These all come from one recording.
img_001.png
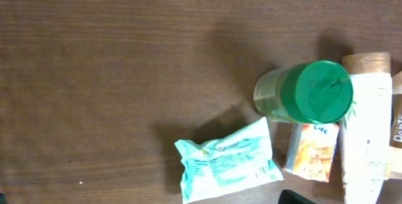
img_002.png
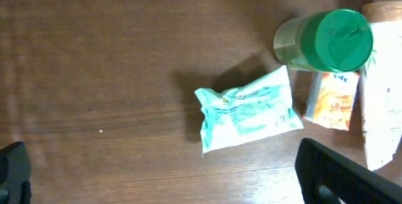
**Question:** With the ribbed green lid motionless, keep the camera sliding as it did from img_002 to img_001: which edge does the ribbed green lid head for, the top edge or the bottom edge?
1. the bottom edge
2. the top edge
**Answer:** 1

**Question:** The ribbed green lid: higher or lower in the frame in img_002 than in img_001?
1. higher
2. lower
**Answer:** 1

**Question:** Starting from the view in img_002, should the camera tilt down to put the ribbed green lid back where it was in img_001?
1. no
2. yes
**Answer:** 1

